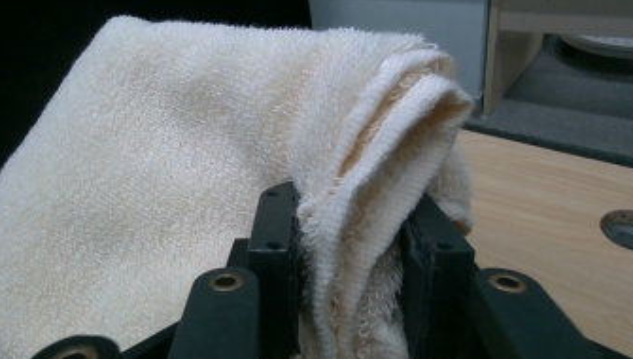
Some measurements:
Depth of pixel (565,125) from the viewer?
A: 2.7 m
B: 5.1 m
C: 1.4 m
C

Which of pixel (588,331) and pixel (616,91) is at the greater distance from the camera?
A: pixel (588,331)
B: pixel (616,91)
B

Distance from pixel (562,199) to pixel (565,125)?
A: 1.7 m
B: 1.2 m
B

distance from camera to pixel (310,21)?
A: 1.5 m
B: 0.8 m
A

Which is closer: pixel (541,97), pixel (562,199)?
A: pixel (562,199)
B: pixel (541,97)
A

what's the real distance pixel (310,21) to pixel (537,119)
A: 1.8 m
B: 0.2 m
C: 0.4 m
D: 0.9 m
D

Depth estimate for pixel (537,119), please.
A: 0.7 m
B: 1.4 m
B

